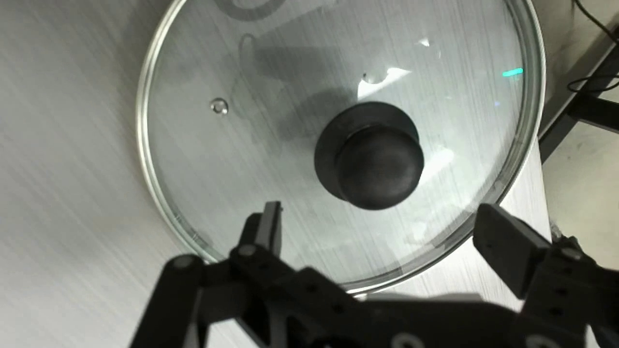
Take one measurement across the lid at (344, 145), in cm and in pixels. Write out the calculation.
Actual size: about 26.0 cm
Edges: (139, 145), (530, 145)
Apparent size = 530 - 139 = 391 px
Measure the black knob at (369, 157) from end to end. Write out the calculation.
Actual size: about 6.2 cm
Edges: (349, 201), (394, 106)
Apparent size = sqrt((394 - 349)^2 + (201 - 106)^2) = 105 px
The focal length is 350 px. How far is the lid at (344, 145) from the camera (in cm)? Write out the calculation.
Depth = focal length * actual size / apparent size = 350 * 26.0 / 391 = 23.3 cm
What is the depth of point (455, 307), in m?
0.094
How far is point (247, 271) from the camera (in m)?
0.106
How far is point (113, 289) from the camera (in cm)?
25.0
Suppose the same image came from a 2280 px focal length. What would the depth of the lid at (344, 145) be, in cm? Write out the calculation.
Depth = focal length * actual size / apparent size = 2280 * 26.0 / 391 = 151.6 cm
